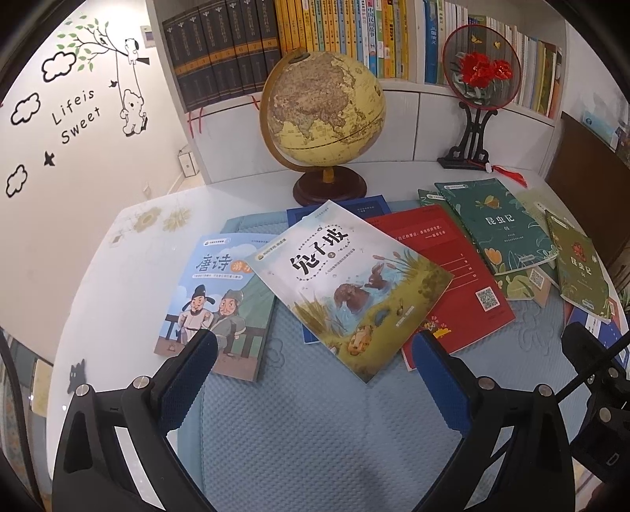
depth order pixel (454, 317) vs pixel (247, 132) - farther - pixel (247, 132)
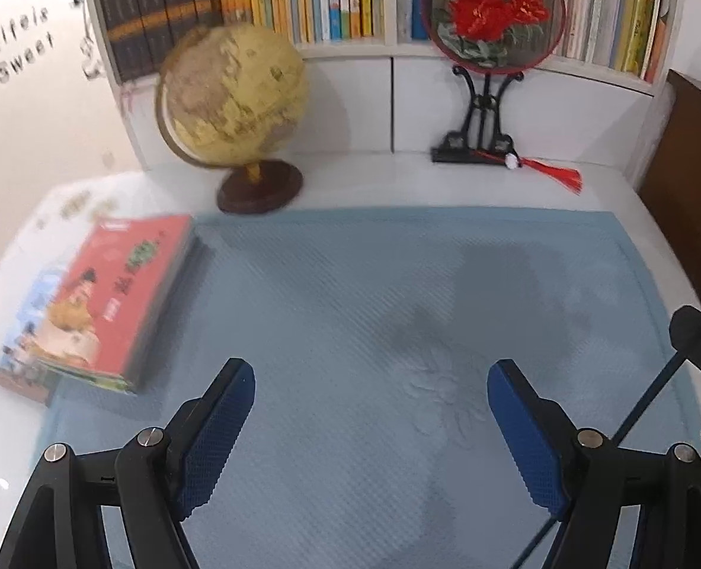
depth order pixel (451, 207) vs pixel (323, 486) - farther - pixel (451, 207)
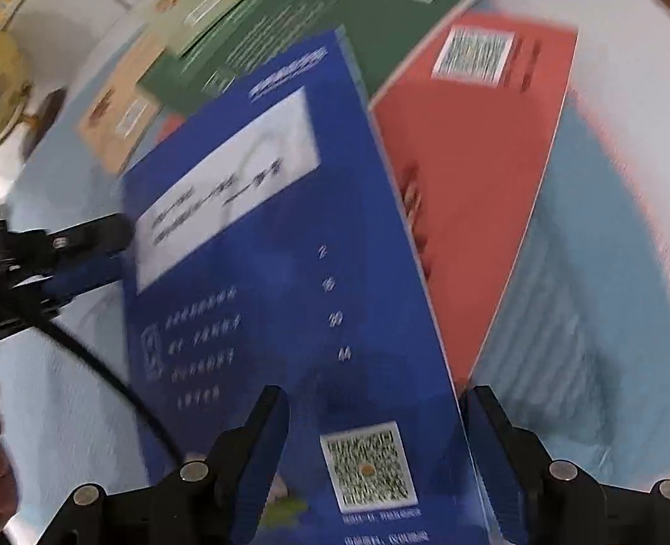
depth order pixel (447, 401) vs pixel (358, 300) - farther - pixel (358, 300)
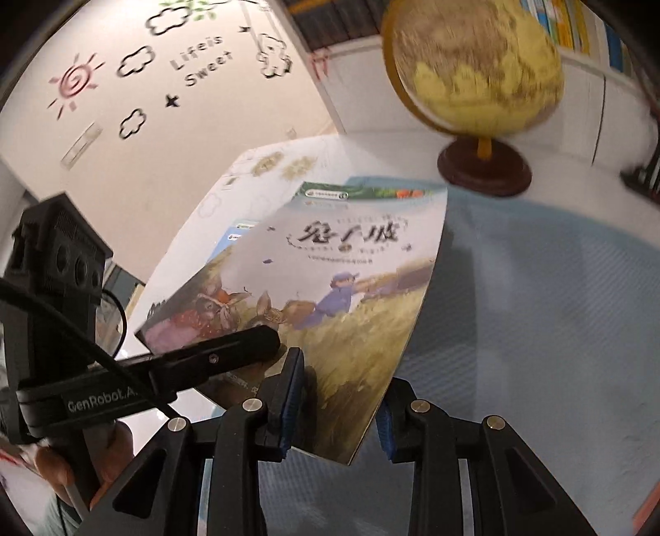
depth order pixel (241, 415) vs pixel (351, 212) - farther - pixel (351, 212)
